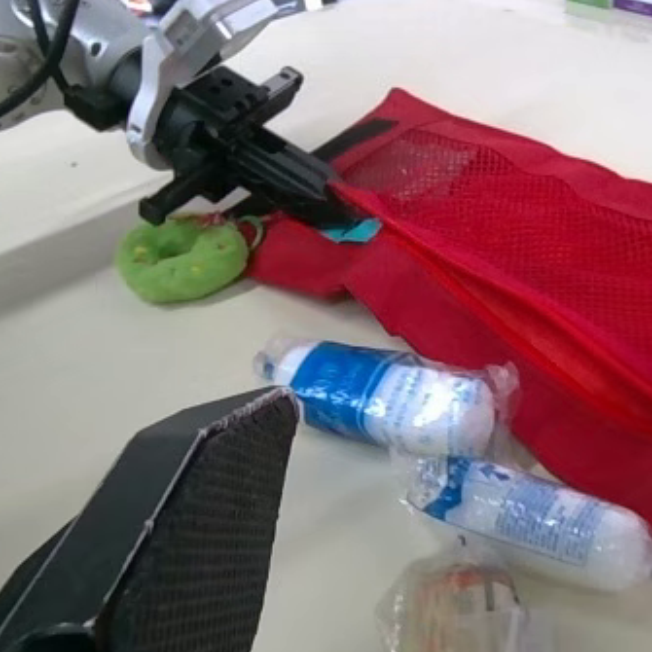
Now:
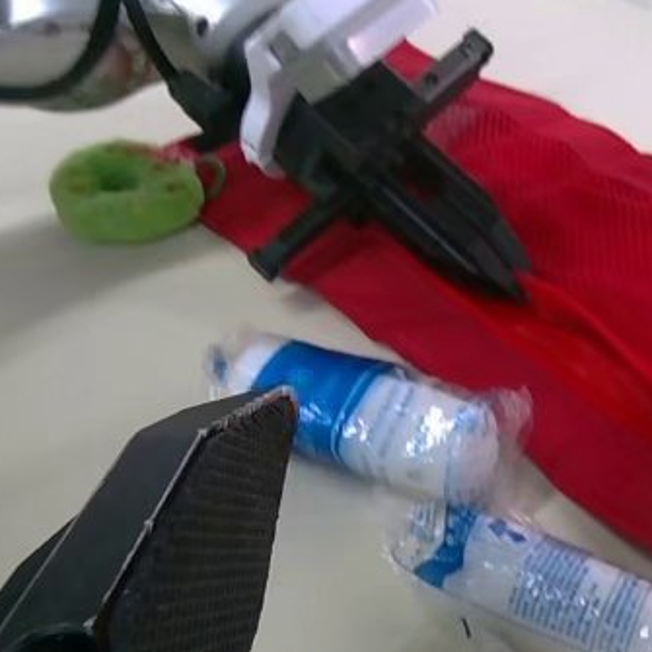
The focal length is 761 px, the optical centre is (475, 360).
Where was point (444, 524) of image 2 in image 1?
[447, 472]
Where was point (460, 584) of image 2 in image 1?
[458, 516]
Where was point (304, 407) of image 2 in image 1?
[333, 395]
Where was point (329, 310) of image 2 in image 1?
[359, 321]
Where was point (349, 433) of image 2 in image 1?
[370, 410]
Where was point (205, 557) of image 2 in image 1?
on the gripper
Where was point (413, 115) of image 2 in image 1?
moved
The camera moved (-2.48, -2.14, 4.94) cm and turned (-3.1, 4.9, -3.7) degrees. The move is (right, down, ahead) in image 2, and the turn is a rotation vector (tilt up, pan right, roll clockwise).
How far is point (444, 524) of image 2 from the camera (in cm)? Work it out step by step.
Same point in image 1: (447, 472)
Lens distortion: small
With the camera's turn undone = (447, 472) rotated by (3.1, -4.9, 3.7) degrees = (376, 427)
Shift in y = 427 − 524 = -97 px
Pixels from centre = 427 − 360 = 67 px
Depth = (focal length × move down − pixels from centre × move ahead) / shift = (761 × (-2.14) − 67 × 4.94) / (-97) = (-1628.54 − 330.98) / (-97) = -1959.52 / (-97) = 20.2 cm
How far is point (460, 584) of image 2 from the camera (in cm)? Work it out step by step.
Same point in image 1: (458, 516)
Lens distortion: small
With the camera's turn undone = (458, 516) rotated by (3.1, -4.9, 3.7) degrees = (384, 471)
Shift in y = 471 − 584 = -113 px
Pixels from centre = 471 − 360 = 111 px
Depth = (focal length × move down − pixels from centre × move ahead) / shift = (761 × (-2.14) − 111 × 4.94) / (-113) = (-1628.54 − 548.34) / (-113) = -2176.88 / (-113) = 19.3 cm
